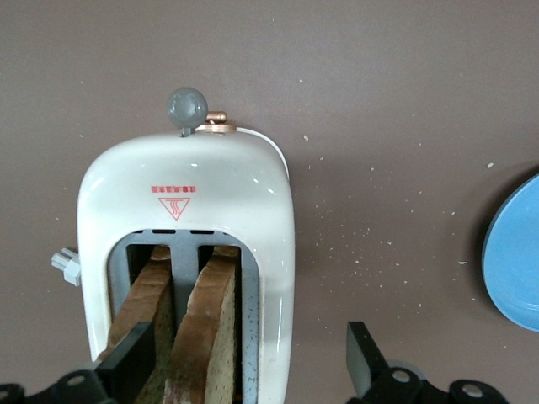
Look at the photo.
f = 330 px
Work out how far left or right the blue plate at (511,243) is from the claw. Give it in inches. Right: 10.7 in
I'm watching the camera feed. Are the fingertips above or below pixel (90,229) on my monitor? Below
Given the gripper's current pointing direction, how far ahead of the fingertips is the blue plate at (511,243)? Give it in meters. 0.191 m
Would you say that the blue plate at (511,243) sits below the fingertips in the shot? No
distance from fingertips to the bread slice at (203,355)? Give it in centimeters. 3.2 cm
